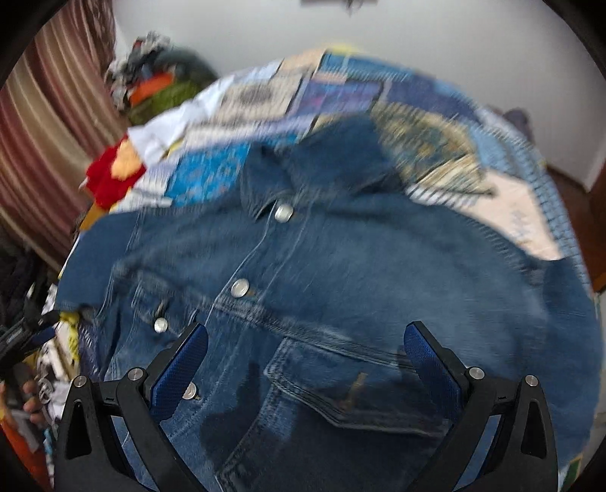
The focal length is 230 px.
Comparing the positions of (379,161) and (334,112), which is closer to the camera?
(379,161)

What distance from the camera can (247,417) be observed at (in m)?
0.13

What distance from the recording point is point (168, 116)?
531mm

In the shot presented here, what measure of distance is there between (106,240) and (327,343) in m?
0.38

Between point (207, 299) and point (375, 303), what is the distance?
158 millimetres

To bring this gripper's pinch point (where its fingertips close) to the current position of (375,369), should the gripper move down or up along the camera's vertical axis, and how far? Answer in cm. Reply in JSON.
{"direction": "down", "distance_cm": 3.9}

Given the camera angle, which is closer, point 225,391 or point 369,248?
point 225,391

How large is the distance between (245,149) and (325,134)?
6.62 inches

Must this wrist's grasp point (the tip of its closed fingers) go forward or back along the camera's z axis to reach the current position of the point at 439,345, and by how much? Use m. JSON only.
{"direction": "back", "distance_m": 0.048}

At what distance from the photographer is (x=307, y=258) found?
0.694 ft

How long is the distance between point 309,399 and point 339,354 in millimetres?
38

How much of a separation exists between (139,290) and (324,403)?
272 mm

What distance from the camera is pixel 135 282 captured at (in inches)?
10.27

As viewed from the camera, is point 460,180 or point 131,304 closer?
point 460,180

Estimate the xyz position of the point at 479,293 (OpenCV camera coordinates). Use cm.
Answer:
(13.9, 3.0, 14.6)

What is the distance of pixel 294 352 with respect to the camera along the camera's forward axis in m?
0.16

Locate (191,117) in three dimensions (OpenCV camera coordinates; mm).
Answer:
(-331, -400, 530)

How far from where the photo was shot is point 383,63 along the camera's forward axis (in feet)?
1.56

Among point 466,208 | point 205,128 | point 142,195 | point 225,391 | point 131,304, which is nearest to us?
point 225,391

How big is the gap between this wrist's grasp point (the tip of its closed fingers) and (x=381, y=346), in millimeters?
60

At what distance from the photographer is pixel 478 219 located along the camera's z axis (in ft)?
0.61

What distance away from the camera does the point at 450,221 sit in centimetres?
18.5

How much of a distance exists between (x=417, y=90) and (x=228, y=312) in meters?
0.55

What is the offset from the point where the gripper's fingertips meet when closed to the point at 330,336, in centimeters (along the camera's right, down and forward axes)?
(1.7, 2.2, 3.2)

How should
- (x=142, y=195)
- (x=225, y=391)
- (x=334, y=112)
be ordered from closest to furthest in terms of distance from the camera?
(x=225, y=391) → (x=334, y=112) → (x=142, y=195)

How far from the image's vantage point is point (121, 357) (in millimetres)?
206

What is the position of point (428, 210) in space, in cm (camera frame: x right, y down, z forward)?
(11.7, -4.3, 19.7)
